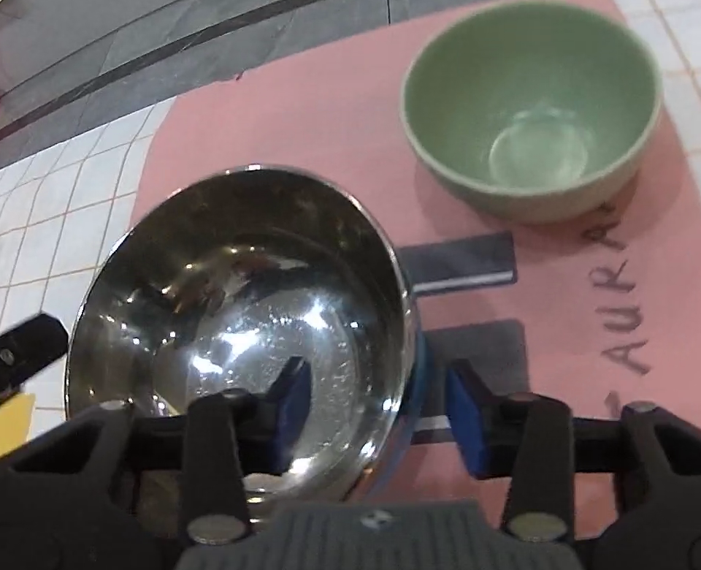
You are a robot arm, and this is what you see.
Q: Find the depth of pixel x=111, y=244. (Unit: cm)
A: Maybe 30.4 cm.
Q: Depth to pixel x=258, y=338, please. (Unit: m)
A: Its depth is about 0.182 m.
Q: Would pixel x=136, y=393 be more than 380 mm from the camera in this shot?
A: No
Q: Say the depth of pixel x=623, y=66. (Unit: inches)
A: 6.9 in.
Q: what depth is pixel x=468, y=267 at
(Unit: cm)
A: 21.4 cm from the camera.
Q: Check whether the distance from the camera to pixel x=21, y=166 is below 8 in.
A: No
